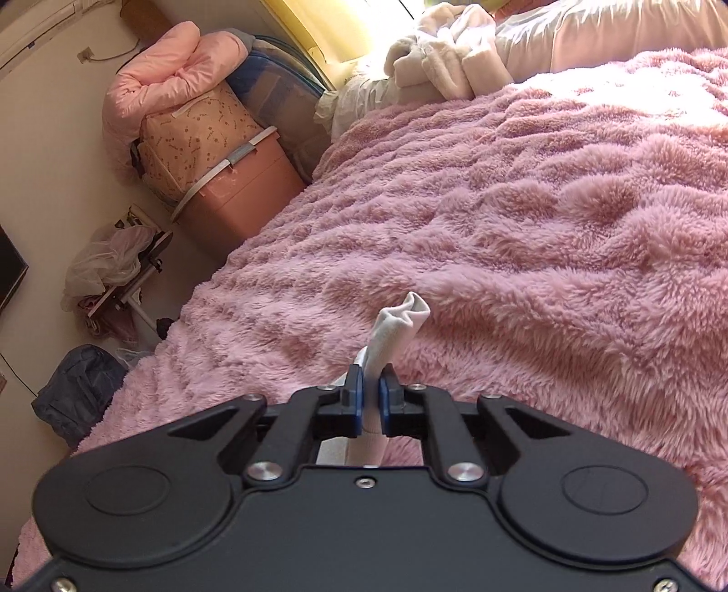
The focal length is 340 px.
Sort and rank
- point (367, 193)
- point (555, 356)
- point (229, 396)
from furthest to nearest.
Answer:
point (367, 193) > point (229, 396) > point (555, 356)

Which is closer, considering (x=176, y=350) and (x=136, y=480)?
(x=136, y=480)

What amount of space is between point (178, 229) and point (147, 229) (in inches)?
12.73

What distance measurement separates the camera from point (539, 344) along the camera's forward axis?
173 millimetres

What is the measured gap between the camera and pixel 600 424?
0.419ft

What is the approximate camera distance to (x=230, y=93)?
108.5 cm

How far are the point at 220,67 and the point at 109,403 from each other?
1460 millimetres

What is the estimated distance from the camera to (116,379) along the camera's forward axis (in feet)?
3.965

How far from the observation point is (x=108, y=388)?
3.789 feet

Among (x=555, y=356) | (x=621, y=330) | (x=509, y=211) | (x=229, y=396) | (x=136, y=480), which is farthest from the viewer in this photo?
(x=229, y=396)

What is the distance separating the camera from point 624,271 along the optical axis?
166mm

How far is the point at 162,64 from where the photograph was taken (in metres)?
0.819

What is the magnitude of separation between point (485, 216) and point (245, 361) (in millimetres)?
298

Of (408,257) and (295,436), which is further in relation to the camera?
(408,257)

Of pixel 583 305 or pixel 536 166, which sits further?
pixel 536 166

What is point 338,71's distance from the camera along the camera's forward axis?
103.5 cm

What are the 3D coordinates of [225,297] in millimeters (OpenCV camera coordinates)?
(-287, 6, 643)

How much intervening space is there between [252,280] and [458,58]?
0.718 metres

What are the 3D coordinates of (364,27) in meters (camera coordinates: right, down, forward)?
(-0.011, -0.935, 0.917)

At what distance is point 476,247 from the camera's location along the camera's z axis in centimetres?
27.9

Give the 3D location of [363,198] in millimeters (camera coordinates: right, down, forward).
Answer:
(-7, -157, 543)

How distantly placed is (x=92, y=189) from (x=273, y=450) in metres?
1.847

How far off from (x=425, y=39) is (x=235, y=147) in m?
0.750
